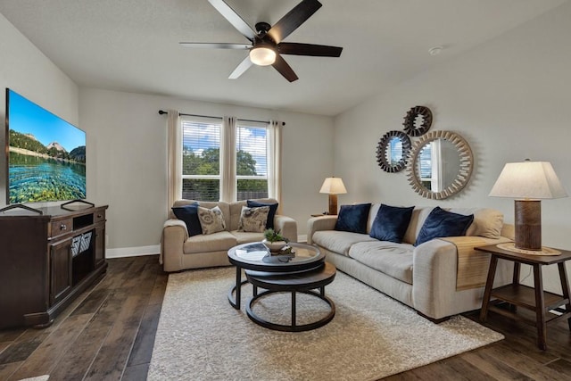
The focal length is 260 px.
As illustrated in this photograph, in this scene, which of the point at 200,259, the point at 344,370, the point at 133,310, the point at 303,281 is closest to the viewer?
the point at 344,370

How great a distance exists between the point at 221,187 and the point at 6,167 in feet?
9.18

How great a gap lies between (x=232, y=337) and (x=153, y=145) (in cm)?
352

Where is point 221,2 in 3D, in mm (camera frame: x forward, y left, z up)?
(1753, 423, 1249)

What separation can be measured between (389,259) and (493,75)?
224cm

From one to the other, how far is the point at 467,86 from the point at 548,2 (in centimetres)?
90

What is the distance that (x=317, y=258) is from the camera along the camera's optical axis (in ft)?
7.75

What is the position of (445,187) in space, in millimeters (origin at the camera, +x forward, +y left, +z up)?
(3277, -1986, 33)

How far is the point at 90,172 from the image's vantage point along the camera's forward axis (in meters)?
4.06

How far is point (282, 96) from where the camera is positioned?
174 inches

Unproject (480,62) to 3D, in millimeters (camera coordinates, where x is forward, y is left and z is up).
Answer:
(2896, -2137, 1408)

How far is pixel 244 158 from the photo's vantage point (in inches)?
193

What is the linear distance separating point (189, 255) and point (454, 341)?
2905mm

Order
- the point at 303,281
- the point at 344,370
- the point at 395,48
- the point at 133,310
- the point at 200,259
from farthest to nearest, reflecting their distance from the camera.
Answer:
the point at 200,259 → the point at 395,48 → the point at 133,310 → the point at 303,281 → the point at 344,370

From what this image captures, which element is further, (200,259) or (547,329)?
(200,259)

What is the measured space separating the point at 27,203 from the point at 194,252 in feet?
5.64

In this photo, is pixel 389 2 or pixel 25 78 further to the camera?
pixel 25 78

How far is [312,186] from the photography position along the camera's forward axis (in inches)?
216

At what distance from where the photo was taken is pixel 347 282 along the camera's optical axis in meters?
3.04

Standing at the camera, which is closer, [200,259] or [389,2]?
[389,2]

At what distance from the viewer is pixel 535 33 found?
2.46 metres

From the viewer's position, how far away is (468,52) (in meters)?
2.99

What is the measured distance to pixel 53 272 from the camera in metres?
2.18
